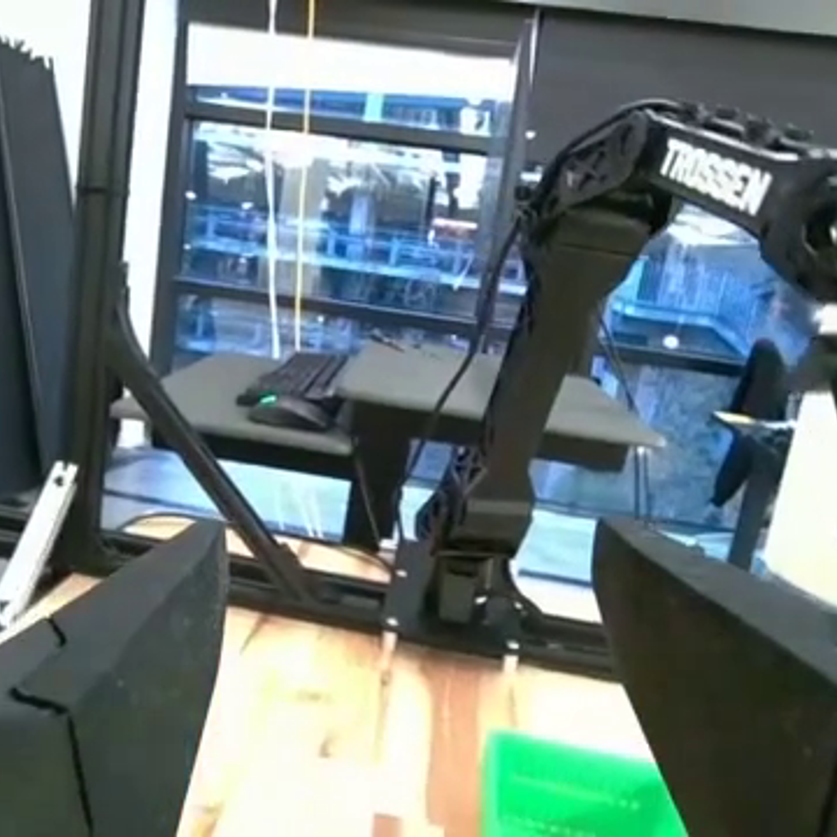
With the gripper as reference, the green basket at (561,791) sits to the right.
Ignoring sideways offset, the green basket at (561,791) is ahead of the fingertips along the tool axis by 24.4 cm.
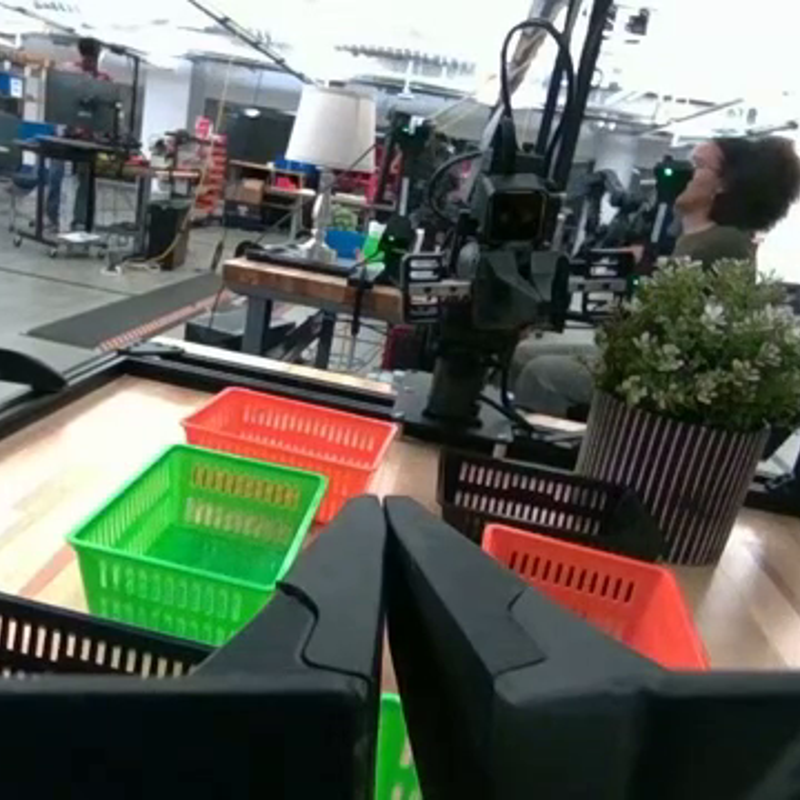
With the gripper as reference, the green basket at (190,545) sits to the left.
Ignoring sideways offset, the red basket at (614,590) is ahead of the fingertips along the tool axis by 29.2 cm.
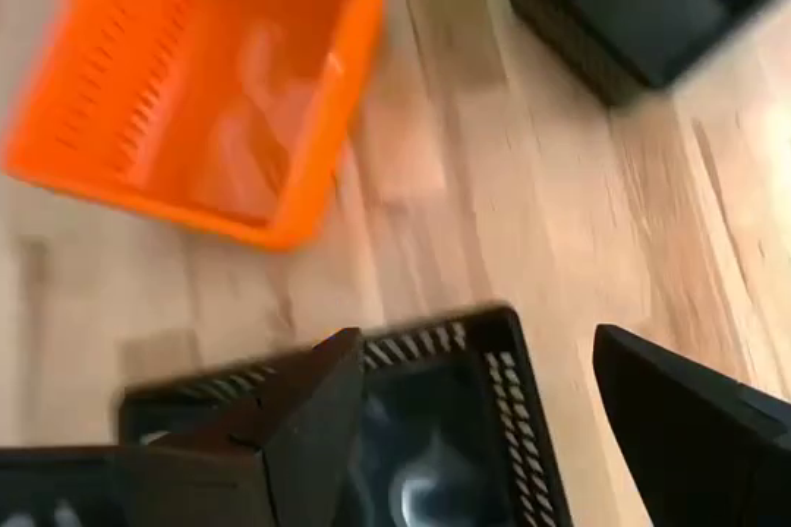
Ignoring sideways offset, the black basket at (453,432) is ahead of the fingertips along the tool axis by 8.4 cm.
